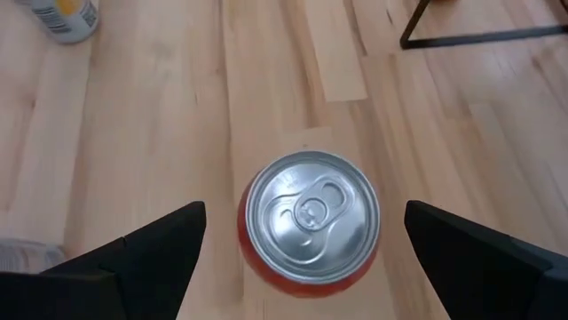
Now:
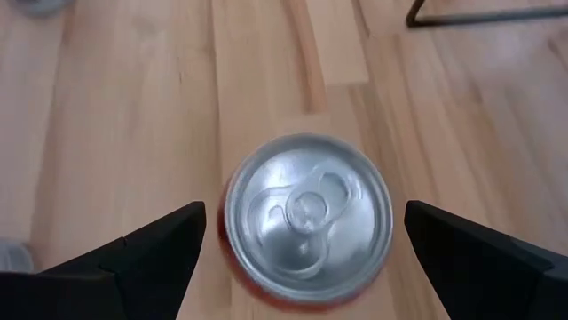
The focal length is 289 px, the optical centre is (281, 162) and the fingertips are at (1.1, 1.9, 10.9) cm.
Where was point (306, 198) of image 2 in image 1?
[310, 203]
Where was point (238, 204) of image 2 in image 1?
[255, 209]
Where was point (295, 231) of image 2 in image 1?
[302, 229]
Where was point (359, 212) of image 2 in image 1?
[353, 213]
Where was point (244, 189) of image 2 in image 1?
[260, 197]
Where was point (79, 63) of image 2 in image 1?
[105, 85]
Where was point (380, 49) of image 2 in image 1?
[377, 68]
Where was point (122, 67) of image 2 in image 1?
[142, 88]
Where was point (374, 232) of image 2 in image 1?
[365, 229]
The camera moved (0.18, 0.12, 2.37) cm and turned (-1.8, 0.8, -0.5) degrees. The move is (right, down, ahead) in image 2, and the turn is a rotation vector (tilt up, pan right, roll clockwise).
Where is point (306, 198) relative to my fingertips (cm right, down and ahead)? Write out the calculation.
Match in image 1: (310, 203)
Lens distortion: small
With the camera's turn undone = (310, 203) rotated by (1.8, -0.8, 0.5) degrees = (306, 194)
Disparity in y = 194 - 198 = -4 px, too small to triangulate
Depth: about 9.3 cm
Right of the camera = (x - centre x) * depth / focal length = (306 - 281) * 9.3 / 289 = 0.8 cm
Down from the camera = (y - centre y) * depth / focal length = (198 - 162) * 9.3 / 289 = 1.2 cm
Offset = (right, down, depth) - fingertips = (0.8, 1.2, 9.3) - (1.1, 1.9, 10.9) = (-0.3, -0.7, -1.6) cm
If I closed now, would that point be between the fingertips? maybe
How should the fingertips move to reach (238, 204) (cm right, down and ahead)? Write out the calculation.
Match in image 1: (255, 209)
Lens distortion: small
With the camera's turn undone = (255, 209) rotated by (1.8, -0.8, 0.5) degrees = (251, 200)
Disparity in x = 251 - 238 = 13 px
Pixels from centre = 251 - 281 = -30 px
Depth = (focal length * move right - pixels from centre * move ahead) / disparity = (289 * 0.18 - (-30) * 2.37) / 13 = (52.02 - (-71.1)) / 13 = 123.12 / 13 = 9.5 cm
Right of the camera = (x - centre x) * depth / focal length = (238 - 281) * 9.5 / 289 = -1.4 cm
Down from the camera = (y - centre y) * depth / focal length = (204 - 162) * 9.5 / 289 = 1.4 cm
Offset = (right, down, depth) - fingertips = (-1.4, 1.4, 9.5) - (1.1, 1.9, 10.9) = (-2.5, -0.5, -1.4) cm
If I closed now, would that point be between the fingertips? maybe
